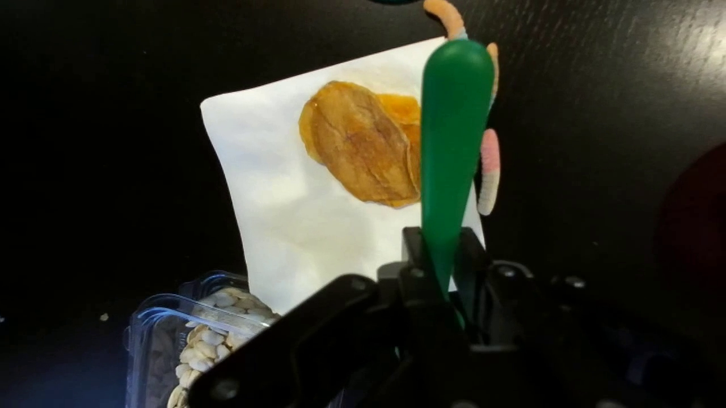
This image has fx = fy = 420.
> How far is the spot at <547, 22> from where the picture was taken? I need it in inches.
9.6 inches
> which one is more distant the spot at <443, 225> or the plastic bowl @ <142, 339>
the plastic bowl @ <142, 339>
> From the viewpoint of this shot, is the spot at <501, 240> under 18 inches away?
yes
